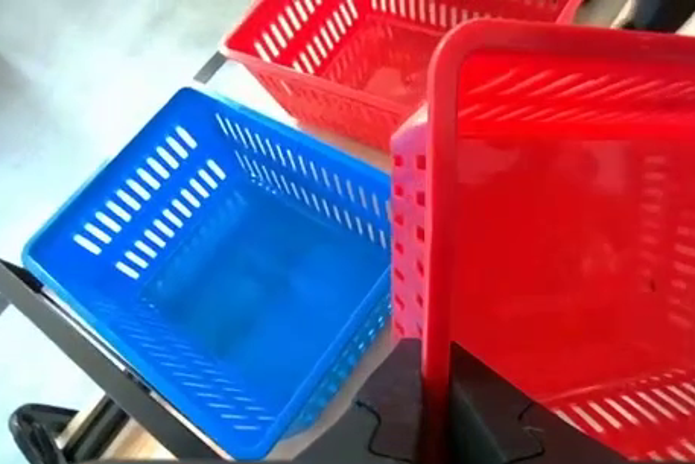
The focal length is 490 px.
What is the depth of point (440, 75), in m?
0.075
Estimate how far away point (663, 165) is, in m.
0.170
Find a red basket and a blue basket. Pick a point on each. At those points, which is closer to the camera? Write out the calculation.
Red basket: at (335, 54), depth ≈ 30.8 cm
Blue basket: at (213, 256), depth ≈ 26.2 cm
Comparison: 26.2 < 30.8
Answer: blue basket
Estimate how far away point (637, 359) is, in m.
0.180
